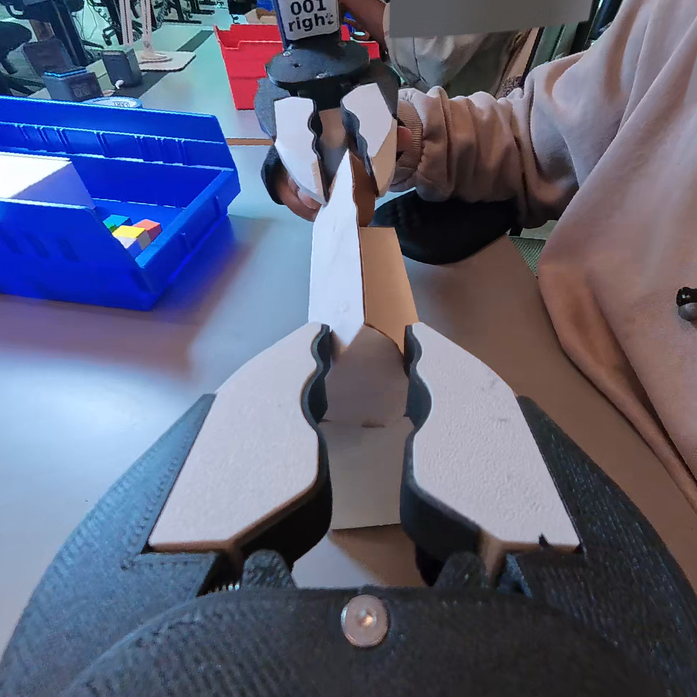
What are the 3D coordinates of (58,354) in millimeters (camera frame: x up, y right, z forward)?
(-5, -227, 318)

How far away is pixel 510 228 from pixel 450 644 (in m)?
0.51

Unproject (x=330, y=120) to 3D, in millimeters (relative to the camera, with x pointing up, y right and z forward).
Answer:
(167, -12, 289)

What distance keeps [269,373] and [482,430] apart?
0.178 ft

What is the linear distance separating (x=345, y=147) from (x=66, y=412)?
0.905 feet

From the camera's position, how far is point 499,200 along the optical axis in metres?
0.48

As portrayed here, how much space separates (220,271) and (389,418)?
0.30 m

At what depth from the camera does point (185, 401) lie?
0.940 ft

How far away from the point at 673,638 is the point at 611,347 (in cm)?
31.2

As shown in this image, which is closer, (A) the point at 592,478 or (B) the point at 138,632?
(B) the point at 138,632

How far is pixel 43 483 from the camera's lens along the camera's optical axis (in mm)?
243

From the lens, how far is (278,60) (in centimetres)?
28.4

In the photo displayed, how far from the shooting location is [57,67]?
70.9cm

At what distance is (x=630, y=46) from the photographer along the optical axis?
334 millimetres

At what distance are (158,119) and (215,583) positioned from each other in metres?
0.49

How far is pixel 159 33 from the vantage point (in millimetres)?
1326

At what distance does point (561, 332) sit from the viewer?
12.84 inches

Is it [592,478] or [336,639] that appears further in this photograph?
[592,478]

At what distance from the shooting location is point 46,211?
27.8cm

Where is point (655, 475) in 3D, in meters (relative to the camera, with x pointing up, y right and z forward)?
(-0.083, 0.201, 0.242)
